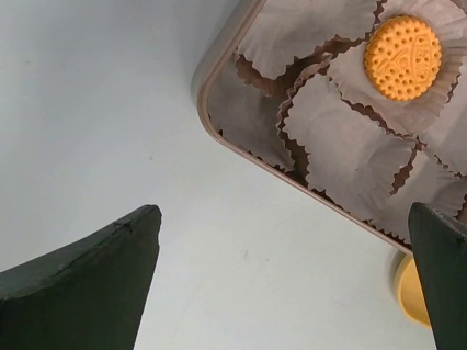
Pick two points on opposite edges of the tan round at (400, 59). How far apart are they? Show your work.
Actual size ≈ 4.7 cm
Edge pixels: (375, 86), (431, 29)
Apparent size = √((431 - 375)² + (86 - 29)²) = 80 px
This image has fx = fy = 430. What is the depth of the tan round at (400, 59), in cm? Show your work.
Distance from the camera = focal length · actual size / apparent size = 430 · 4.7 / 80 = 25.3 cm
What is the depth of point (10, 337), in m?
0.069
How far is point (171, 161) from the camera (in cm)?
24.6
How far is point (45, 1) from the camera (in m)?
0.208
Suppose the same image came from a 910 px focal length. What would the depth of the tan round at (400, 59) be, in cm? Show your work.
Distance from the camera = focal length · actual size / apparent size = 910 · 4.7 / 80 = 53.5 cm
